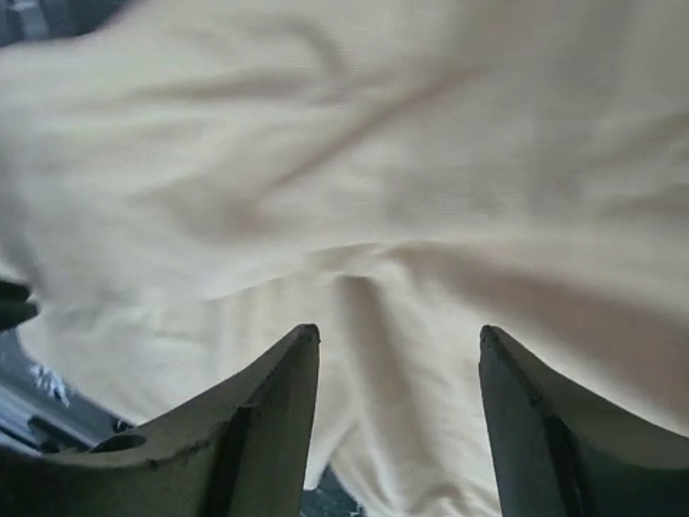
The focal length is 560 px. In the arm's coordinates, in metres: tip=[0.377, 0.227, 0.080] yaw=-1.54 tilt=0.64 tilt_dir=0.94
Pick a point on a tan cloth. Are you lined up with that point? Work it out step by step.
Tan cloth: at (404, 135)
Where the gripper would land, going straight down: (486, 249)
Gap right in the picture ≈ -0.033 m
Gap up in the picture ≈ 0.036 m
Picture right, in the arm's axes = (cos(yaw), sin(yaw)) = (cos(-1.54), sin(-1.54)) = (0.031, -1.000)
Picture up, in the arm's axes = (-sin(yaw), cos(yaw)) = (1.000, 0.031)
Move = gap right * picture right + gap up * picture up = -0.033 * (0.031, -1.000) + 0.036 * (1.000, 0.031) = (0.035, 0.034) m
Goal = tip + move = (0.377, 0.227) + (0.035, 0.034) = (0.412, 0.261) m
Distance to move = sqrt(0.035^2 + 0.034^2) = 0.049 m
Lined up (within 0.02 m)? 0.049 >= 0.02, so no
